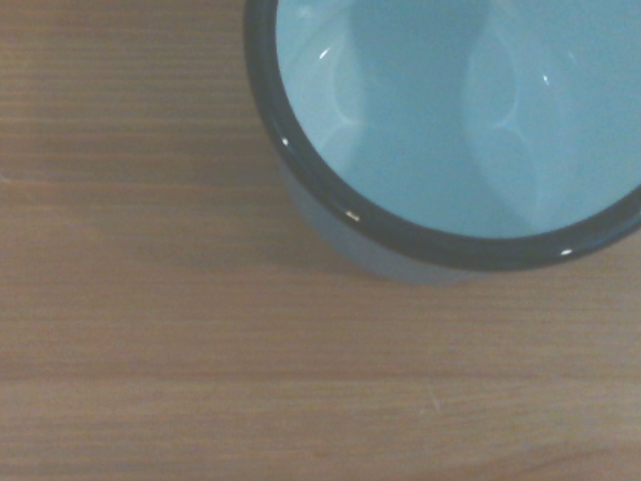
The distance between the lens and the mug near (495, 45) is 9.5 inches.
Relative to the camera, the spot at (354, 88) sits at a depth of 9.7 inches.
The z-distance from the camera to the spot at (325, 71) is 9.6 inches.
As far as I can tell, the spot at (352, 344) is 9.5 inches from the camera.
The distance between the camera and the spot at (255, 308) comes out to 9.5 inches.
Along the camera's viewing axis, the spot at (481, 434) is 9.4 inches out.
